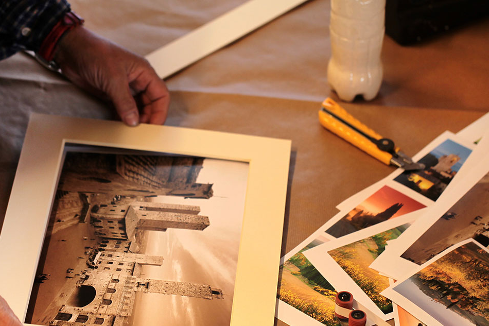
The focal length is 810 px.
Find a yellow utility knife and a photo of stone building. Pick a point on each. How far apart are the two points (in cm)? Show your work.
Yellow utility knife: pixel (363, 136), depth ≈ 101.5 cm
Photo of stone building: pixel (121, 247), depth ≈ 92.6 cm
Offset in the image plane ≈ 32.5 cm
Depth offset = 101.5 - 92.6 = 8.9 cm
Distance = √(offset in the image plane² + depth offset²) = √(32.5² + 8.9²) = 33.7 cm
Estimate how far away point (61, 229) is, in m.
0.943
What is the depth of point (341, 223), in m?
0.951
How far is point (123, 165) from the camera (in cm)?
100.0
